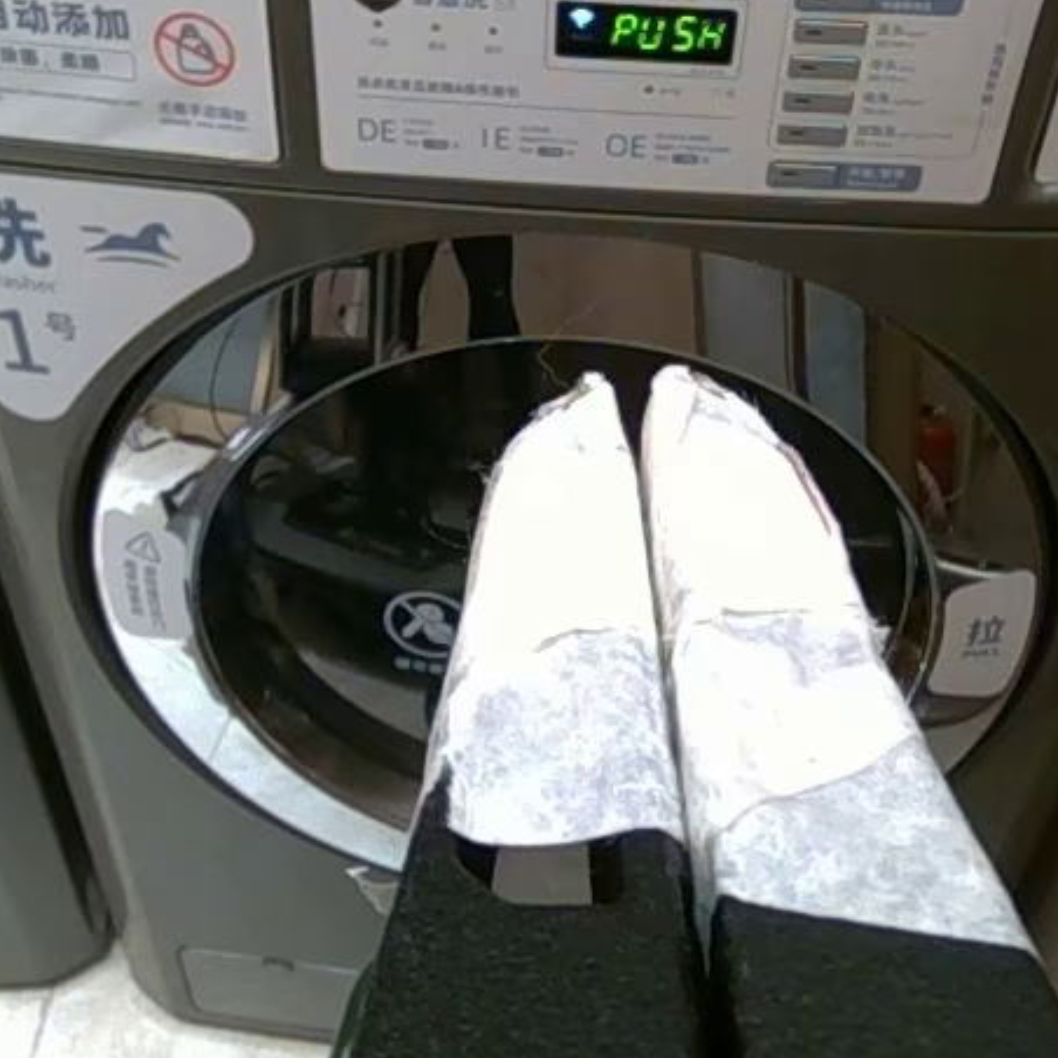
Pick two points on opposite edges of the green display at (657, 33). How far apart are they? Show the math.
Physical span: about 7.1 cm
Edges: (554, 28), (737, 38)
Span in pixels = sqrt((737 - 554)^2 + (38 - 28)^2) = 183 px
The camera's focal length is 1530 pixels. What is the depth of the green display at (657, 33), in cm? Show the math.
Distance = focal length * physical span / span in pixels = 1530 * 7.1 / 183 = 59.4 cm
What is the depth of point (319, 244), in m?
0.677
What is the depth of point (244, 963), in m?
1.176
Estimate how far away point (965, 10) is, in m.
0.578
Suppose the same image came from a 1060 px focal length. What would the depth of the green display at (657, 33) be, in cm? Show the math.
Distance = focal length * physical span / span in pixels = 1060 * 7.1 / 183 = 41.1 cm
